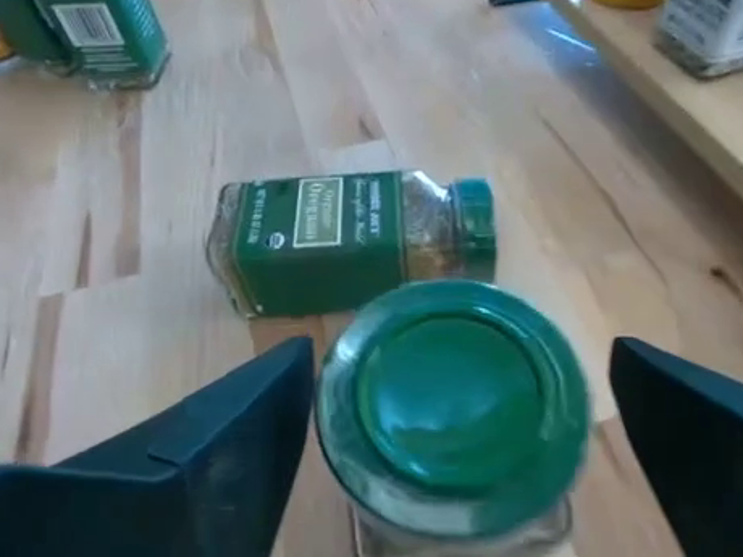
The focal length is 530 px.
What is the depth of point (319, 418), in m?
0.087
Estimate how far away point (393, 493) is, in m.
0.078
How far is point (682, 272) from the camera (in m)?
0.231
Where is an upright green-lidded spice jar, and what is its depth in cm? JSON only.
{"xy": [453, 399], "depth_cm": 8.6}
